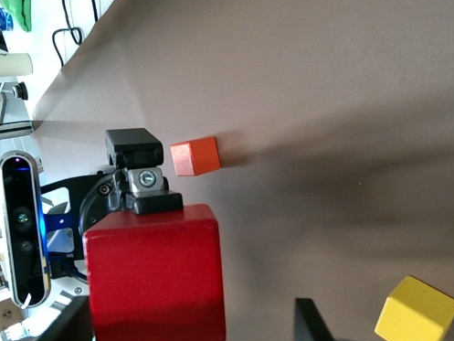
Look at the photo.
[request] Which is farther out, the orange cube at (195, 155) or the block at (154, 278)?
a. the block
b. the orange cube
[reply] b. the orange cube
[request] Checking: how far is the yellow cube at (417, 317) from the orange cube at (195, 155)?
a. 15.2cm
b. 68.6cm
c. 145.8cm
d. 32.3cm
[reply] d. 32.3cm
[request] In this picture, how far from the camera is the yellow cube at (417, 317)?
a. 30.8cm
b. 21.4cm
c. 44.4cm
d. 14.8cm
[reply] a. 30.8cm
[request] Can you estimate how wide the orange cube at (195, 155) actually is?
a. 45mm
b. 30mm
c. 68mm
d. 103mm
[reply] c. 68mm
